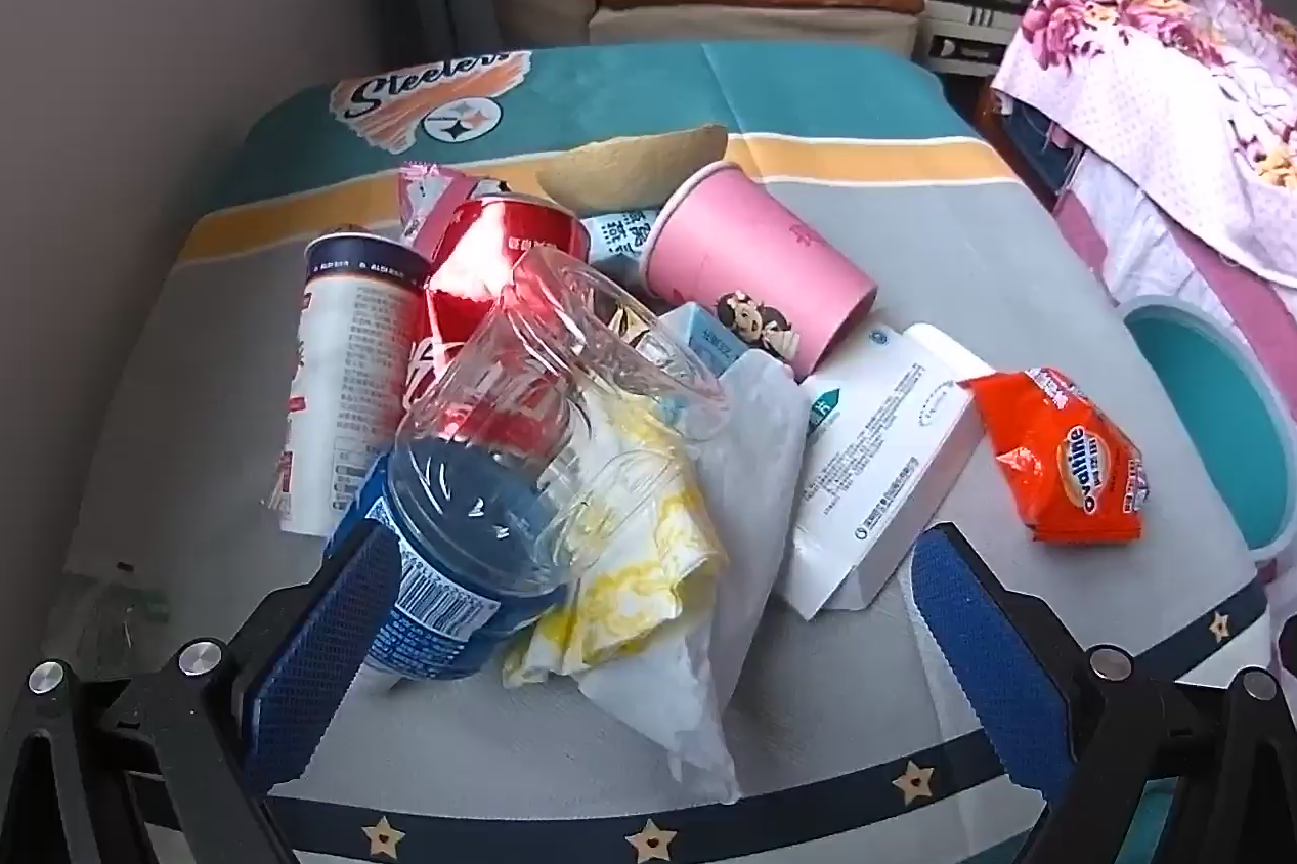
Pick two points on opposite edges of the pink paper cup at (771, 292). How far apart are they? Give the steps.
Actual size ≈ 8.9 cm
Edges: (666, 204), (831, 343)
Apparent size = sqrt((831 - 666)^2 + (343 - 204)^2) = 216 px
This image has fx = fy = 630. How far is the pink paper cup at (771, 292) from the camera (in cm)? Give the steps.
Depth = focal length * actual size / apparent size = 630 * 8.9 / 216 = 26.0 cm
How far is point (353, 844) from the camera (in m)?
0.149
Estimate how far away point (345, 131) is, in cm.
46.3
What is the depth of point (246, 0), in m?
0.487
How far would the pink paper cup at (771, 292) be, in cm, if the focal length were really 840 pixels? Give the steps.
Depth = focal length * actual size / apparent size = 840 * 8.9 / 216 = 34.6 cm
